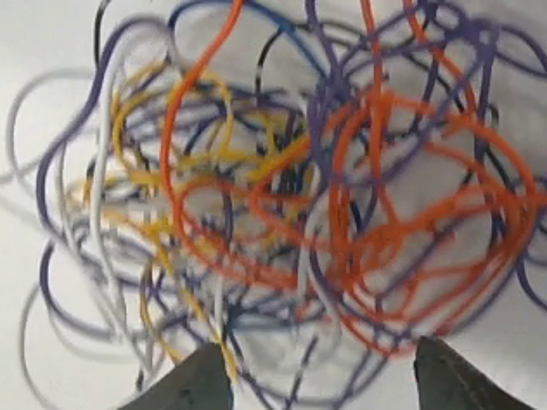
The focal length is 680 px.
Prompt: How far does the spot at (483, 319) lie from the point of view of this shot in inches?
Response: ~6.6 inches

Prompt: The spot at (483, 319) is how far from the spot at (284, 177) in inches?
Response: ~2.5 inches

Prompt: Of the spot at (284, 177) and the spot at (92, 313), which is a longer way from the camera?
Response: the spot at (92, 313)

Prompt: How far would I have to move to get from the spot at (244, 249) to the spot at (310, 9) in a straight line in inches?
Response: ~2.6 inches

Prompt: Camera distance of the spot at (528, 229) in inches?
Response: ~5.9 inches

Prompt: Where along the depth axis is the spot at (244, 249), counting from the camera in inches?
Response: ~7.2 inches

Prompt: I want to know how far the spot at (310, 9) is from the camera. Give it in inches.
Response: ~7.3 inches

